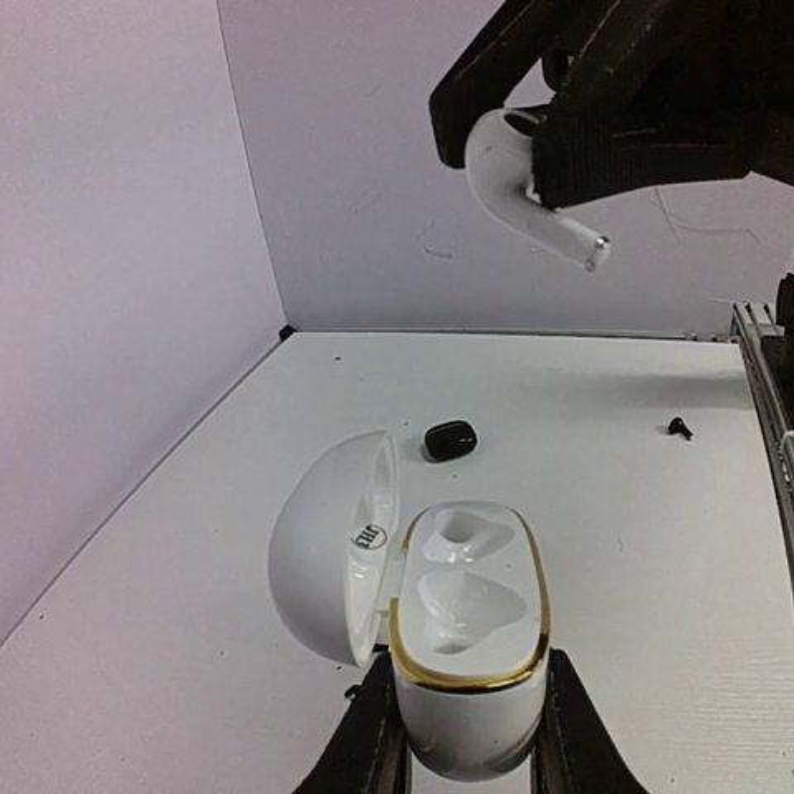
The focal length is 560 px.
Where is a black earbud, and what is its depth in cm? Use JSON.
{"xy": [679, 427], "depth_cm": 58.4}
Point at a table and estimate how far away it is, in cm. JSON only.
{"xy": [672, 546], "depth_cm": 45.0}
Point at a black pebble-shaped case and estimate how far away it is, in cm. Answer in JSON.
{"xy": [449, 439], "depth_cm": 59.3}
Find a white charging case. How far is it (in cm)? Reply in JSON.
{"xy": [457, 703], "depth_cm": 6.4}
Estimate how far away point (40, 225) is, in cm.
46.3
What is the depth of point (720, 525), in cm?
46.2
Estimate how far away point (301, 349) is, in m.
0.87
